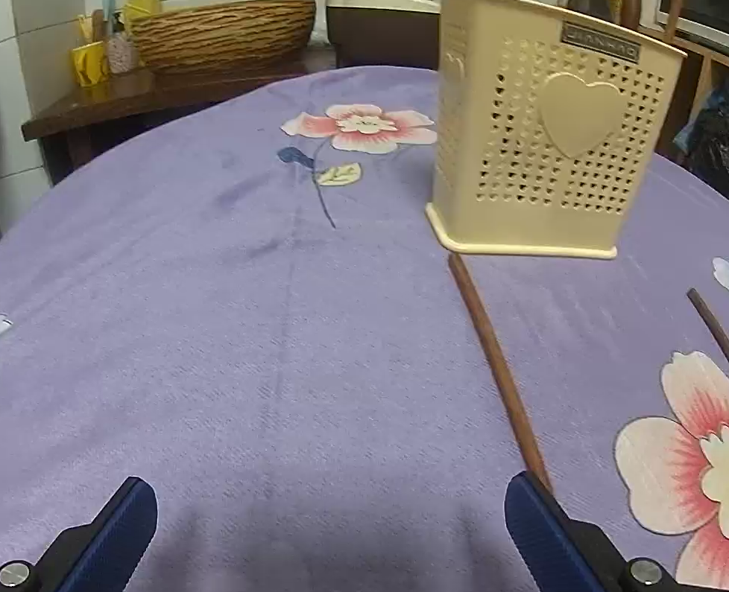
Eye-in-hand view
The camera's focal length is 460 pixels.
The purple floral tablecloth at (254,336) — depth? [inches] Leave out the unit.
8.1
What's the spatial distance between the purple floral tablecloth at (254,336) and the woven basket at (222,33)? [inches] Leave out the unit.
27.6
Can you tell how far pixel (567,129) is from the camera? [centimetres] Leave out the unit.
22.3
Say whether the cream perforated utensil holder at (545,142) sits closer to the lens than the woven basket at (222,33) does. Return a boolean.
True
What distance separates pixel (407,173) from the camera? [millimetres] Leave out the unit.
360
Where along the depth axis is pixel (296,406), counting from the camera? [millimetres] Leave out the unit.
176
